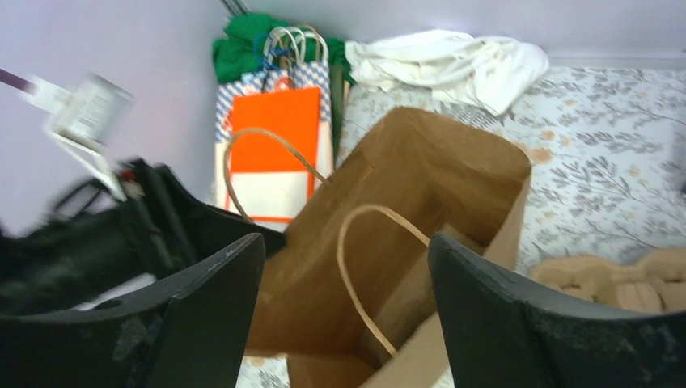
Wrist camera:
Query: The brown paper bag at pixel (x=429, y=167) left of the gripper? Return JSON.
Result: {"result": false}
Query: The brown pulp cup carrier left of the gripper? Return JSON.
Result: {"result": false}
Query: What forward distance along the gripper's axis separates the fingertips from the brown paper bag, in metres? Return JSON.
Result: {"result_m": 0.199}
